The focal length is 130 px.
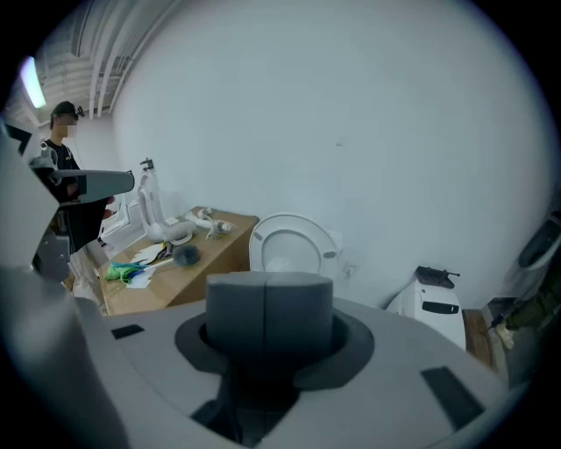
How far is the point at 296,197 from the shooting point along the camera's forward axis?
61.2cm

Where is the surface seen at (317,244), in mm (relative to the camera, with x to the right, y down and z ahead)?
(130, 56, 416)

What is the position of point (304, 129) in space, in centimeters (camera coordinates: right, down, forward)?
(10.8, -39.1, 45.5)

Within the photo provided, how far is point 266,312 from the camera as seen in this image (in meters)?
0.064

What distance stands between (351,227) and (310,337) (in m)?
0.609

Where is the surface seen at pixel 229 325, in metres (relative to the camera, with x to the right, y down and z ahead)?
(-0.028, 0.057, 0.063)

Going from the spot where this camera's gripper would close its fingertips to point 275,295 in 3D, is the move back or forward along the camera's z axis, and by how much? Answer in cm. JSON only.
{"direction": "back", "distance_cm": 4.1}

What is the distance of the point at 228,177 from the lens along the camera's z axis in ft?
2.331

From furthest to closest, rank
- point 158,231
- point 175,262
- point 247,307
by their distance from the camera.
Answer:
point 158,231 → point 175,262 → point 247,307

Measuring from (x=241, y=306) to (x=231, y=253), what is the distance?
1.855ft

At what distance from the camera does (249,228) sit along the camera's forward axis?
68.8cm

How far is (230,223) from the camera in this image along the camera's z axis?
0.724 m

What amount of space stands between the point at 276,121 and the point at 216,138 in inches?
14.54

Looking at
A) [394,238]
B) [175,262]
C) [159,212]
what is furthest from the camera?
[159,212]

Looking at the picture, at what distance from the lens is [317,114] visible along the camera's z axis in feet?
1.336

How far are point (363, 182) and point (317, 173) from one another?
191 millimetres

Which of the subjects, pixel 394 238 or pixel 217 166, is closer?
pixel 394 238

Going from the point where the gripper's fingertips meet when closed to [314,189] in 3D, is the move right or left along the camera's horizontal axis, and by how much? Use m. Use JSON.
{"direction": "right", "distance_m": 0.169}

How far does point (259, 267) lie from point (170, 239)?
0.458 metres

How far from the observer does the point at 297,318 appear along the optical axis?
0.212ft

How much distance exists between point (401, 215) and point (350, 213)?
232mm

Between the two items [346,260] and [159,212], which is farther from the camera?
[159,212]

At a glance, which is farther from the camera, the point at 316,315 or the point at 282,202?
the point at 282,202

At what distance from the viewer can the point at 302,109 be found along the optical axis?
0.416 meters

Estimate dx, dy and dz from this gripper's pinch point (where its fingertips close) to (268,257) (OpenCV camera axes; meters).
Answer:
(-0.030, 0.073, 0.433)

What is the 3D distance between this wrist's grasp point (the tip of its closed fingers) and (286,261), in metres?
0.421

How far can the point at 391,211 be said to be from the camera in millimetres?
465
